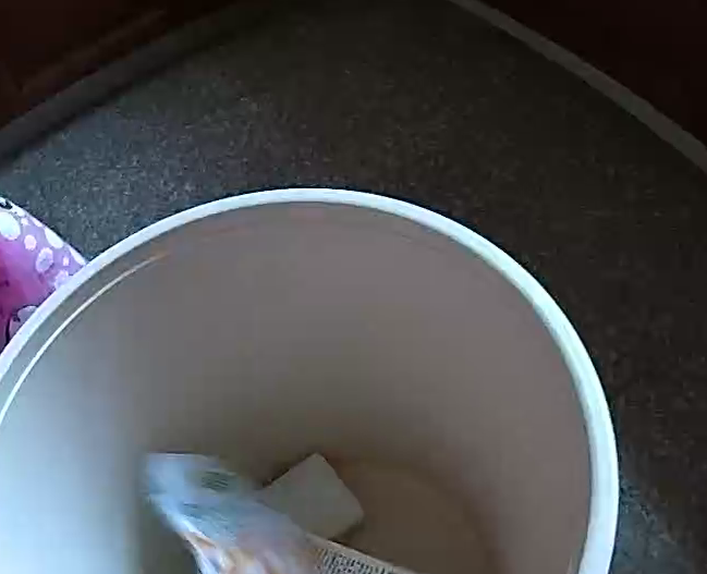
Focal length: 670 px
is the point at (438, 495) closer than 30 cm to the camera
no
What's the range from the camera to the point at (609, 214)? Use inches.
34.4 in from the camera.
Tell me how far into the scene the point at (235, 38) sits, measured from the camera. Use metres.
About 1.297 m.
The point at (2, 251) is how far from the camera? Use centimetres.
Estimated at 38.0 cm.
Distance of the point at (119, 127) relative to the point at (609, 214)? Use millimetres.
851 mm or so.
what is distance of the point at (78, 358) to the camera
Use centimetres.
Roughly 30.7 cm.
